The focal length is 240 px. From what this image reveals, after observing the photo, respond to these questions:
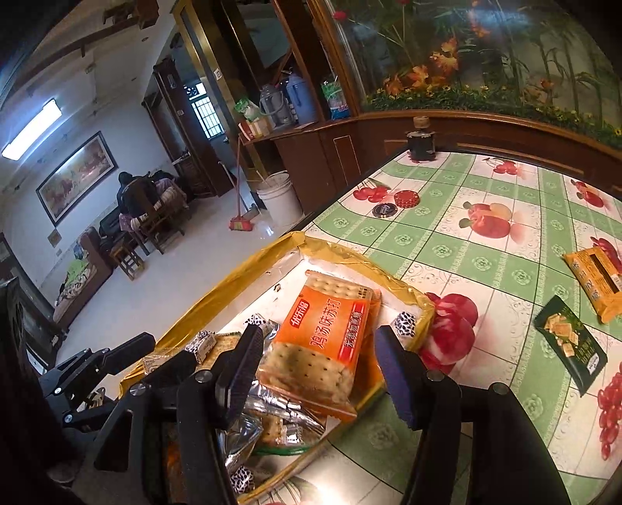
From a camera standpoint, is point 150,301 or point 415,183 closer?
point 415,183

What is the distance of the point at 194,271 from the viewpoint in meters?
1.95

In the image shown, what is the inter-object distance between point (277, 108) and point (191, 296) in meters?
1.51

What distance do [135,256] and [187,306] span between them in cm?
188.6

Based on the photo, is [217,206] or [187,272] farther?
[217,206]

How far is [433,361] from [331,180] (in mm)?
1383

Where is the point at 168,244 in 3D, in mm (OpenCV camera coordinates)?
(-1967, -300, 2729)

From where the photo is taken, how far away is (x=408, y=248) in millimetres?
262

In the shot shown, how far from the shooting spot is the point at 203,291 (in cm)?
168.7

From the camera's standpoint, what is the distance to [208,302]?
239 mm

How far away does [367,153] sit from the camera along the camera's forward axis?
1.27 m

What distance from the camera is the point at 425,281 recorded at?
220 millimetres

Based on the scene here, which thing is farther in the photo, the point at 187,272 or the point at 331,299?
the point at 187,272

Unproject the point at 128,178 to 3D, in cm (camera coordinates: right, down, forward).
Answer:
(-237.2, -112.0, 215.3)

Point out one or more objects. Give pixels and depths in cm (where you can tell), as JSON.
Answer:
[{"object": "fruit-patterned tablecloth", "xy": [486, 264], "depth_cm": 20.5}, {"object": "yellow snack pack", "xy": [599, 280]}, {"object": "orange cracker pack", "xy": [323, 338], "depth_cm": 14.8}, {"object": "dark jar", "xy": [421, 144], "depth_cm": 40.4}]

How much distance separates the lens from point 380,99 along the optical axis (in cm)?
101.3

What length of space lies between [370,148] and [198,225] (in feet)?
7.96

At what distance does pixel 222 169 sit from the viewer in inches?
130.27
